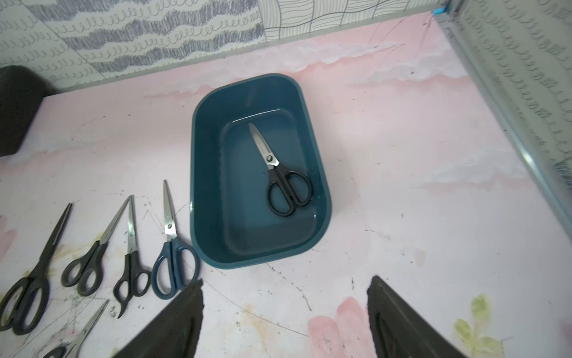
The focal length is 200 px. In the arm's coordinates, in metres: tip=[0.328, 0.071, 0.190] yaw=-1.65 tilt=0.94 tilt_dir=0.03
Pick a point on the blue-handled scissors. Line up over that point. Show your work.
Blue-handled scissors: at (173, 248)
Spot straight below the gripper: (305, 286)
Offset right in the picture ≈ -0.184 m
Offset up in the picture ≈ 0.045 m
Picture right, in the arm's axes = (cos(yaw), sin(yaw)) = (cos(-1.65), sin(-1.65)) = (-0.079, -0.997)
Picture up, in the arm's axes = (-sin(yaw), cos(yaw)) = (0.997, -0.079)
Move = offset right × picture right + offset up × picture up = -0.184 × (-0.079, -0.997) + 0.045 × (0.997, -0.079) = (0.059, 0.180) m
Goal = tip + move = (0.328, 0.071) + (0.059, 0.180) = (0.387, 0.251) m
Distance to move = √(0.059² + 0.180²) = 0.189 m
Lined up already (within 0.02 m)? 0.189 ≥ 0.02, so no
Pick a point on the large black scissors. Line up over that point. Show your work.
Large black scissors: at (281, 173)
Spot straight below the gripper: (305, 286)
Offset right in the picture ≈ -0.028 m
Offset up in the picture ≈ 0.139 m
Picture right, in the arm's axes = (cos(yaw), sin(yaw)) = (cos(-1.65), sin(-1.65)) = (-0.079, -0.997)
Picture up, in the arm's axes = (-sin(yaw), cos(yaw)) = (0.997, -0.079)
Move = offset right × picture right + offset up × picture up = -0.028 × (-0.079, -0.997) + 0.139 × (0.997, -0.079) = (0.141, 0.017) m
Goal = tip + move = (0.328, 0.071) + (0.141, 0.017) = (0.469, 0.088) m
Distance to move = √(0.141² + 0.017²) = 0.142 m
Lined up already (within 0.02 m)? 0.142 ≥ 0.02, so no
